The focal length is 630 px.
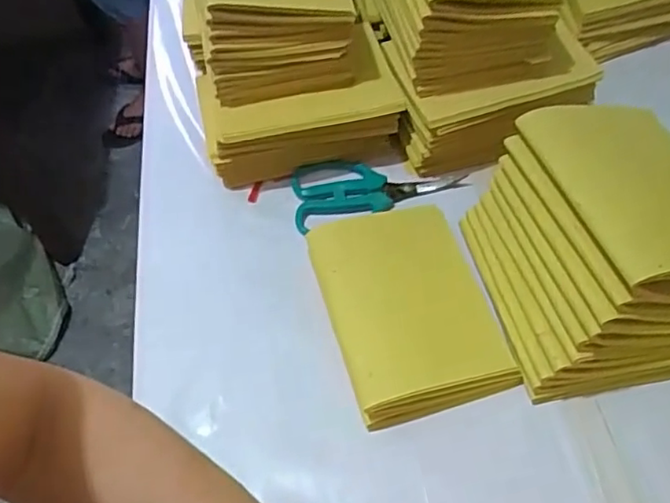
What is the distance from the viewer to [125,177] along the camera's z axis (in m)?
1.846

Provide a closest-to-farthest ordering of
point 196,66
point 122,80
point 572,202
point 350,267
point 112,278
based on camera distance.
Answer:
point 572,202 < point 350,267 < point 196,66 < point 112,278 < point 122,80

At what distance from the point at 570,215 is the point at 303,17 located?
25.8cm

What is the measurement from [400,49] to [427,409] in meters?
0.348

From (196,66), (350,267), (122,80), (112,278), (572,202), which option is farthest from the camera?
(122,80)

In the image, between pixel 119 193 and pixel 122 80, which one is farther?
pixel 122 80

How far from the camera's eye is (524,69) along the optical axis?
0.531m

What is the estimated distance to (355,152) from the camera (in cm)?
57.5

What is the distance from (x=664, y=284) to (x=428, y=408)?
17.2 cm

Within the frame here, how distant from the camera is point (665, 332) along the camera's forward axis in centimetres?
40.1

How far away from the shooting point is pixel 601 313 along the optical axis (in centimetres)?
37.7

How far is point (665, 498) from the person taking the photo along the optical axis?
44.3 centimetres

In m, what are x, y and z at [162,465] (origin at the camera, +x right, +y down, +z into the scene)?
(-0.081, 0.101, 0.296)

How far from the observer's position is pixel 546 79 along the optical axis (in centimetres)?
53.6

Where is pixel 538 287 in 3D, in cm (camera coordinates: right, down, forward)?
(14.1, 2.5, 43.5)

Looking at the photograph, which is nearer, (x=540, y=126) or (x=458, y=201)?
(x=540, y=126)

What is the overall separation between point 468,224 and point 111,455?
346 millimetres

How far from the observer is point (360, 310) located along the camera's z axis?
0.465 meters

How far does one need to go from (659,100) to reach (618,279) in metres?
0.415

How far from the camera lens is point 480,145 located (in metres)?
0.563

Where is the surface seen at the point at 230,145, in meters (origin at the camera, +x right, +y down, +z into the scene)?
(-0.090, -0.090, 0.536)

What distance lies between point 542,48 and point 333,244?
0.780 feet

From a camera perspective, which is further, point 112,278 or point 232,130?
point 112,278
